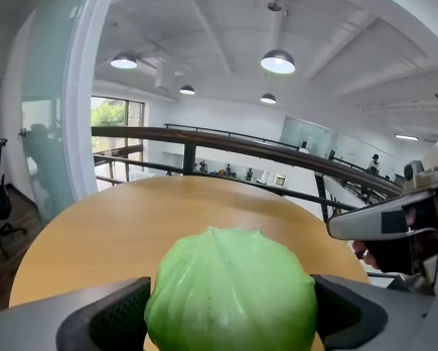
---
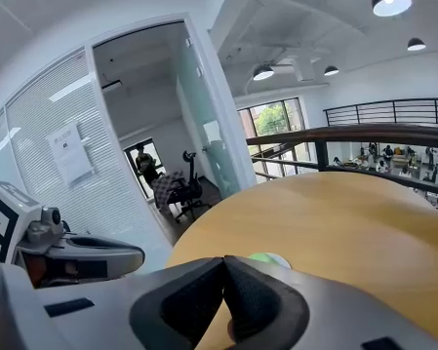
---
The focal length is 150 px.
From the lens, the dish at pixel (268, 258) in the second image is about 36cm away.
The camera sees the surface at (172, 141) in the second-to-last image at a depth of 88cm.
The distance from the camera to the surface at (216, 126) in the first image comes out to 614cm.
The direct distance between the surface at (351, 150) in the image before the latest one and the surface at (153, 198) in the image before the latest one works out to 765cm.
